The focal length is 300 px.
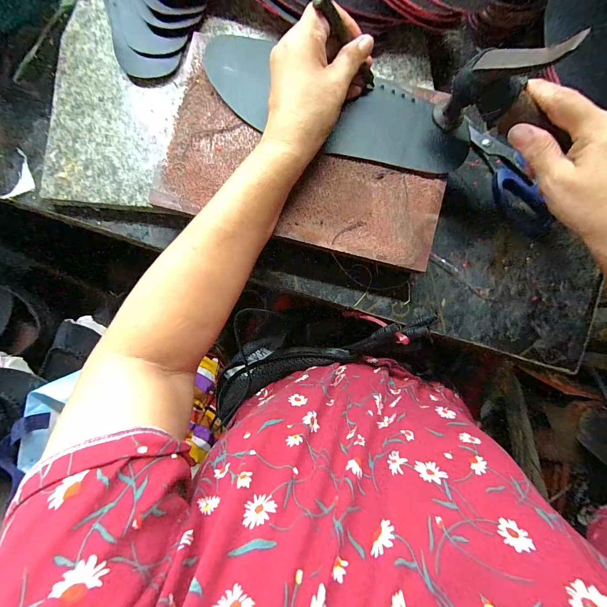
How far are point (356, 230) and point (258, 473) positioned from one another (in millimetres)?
221

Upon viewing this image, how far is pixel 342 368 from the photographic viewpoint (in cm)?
34.5

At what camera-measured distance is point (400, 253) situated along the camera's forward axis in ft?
0.95

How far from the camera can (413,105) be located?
29.6 centimetres

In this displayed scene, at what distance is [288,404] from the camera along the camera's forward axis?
0.27 meters

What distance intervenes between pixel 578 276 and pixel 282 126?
344mm

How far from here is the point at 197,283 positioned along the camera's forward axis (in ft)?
0.76

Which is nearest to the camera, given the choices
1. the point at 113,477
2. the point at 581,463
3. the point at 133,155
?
the point at 113,477

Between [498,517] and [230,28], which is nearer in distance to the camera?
[498,517]

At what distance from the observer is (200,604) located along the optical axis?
12.9cm

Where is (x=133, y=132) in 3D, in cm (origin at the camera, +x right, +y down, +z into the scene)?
(-17.9, -18.1, 31.6)

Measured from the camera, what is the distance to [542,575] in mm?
160

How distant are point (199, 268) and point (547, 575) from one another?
0.28m

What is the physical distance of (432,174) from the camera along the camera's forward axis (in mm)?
294

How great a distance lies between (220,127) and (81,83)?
0.548 ft

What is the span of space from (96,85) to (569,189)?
0.46 metres

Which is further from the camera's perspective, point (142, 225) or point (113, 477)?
point (142, 225)

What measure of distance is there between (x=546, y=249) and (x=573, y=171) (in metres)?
0.13

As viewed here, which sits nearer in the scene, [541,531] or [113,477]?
[113,477]

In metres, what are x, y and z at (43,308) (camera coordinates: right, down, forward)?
(-0.487, 0.009, 0.560)

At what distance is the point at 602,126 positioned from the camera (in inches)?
8.16

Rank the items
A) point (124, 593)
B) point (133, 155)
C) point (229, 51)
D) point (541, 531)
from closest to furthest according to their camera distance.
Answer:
point (124, 593)
point (541, 531)
point (229, 51)
point (133, 155)

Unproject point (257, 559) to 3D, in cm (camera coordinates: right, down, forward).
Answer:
(-2.3, 12.8, 15.0)
